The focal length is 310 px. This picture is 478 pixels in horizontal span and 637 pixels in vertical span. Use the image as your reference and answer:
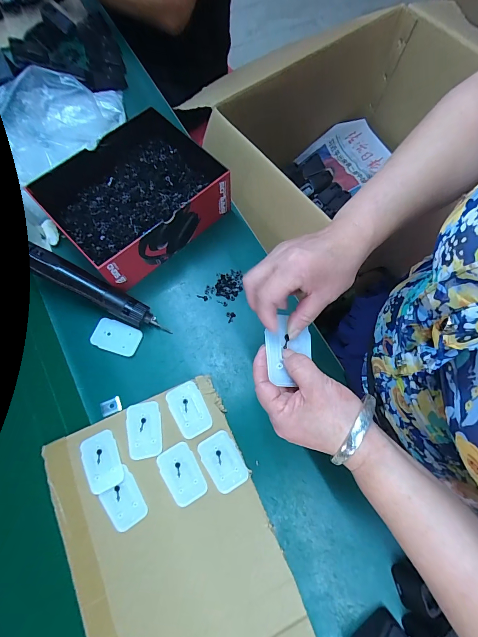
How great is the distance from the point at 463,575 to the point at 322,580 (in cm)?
23.1

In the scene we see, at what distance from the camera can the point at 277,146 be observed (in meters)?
0.773

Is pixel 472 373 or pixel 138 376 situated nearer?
pixel 472 373

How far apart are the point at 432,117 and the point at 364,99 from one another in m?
0.621

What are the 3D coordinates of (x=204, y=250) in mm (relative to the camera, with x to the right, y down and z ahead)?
(-58, -113, 523)

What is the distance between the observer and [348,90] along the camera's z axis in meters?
0.729

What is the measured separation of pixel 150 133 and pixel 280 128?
32.9cm

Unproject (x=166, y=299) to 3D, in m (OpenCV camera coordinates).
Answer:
(-0.114, -0.030, 0.497)

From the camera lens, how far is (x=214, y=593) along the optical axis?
1.217ft

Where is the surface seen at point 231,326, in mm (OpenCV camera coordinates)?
(-12, 13, 486)

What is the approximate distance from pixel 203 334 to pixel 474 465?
1.163ft

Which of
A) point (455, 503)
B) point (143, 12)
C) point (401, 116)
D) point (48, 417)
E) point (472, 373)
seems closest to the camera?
point (472, 373)

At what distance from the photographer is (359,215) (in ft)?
0.901

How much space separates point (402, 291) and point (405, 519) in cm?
22.2

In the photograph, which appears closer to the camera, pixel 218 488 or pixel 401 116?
pixel 218 488

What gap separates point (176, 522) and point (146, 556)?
4.9 cm

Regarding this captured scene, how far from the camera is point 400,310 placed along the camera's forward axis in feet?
1.080

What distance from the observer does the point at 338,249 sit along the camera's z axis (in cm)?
26.7

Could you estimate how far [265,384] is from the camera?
27.8 centimetres

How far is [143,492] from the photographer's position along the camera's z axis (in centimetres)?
39.7

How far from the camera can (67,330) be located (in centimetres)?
46.6

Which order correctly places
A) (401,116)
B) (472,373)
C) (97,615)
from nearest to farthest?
(472,373)
(97,615)
(401,116)

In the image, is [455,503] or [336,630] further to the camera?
[336,630]
